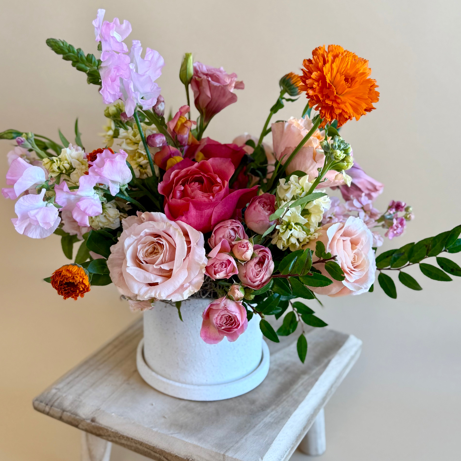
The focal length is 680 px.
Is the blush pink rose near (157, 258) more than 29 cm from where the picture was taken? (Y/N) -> Y
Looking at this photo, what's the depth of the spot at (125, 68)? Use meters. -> 0.592 m
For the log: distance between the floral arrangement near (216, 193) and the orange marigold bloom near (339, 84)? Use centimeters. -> 14.3 cm
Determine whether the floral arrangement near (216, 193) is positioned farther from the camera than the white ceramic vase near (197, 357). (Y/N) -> N
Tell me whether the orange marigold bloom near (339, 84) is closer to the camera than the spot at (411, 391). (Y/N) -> Y
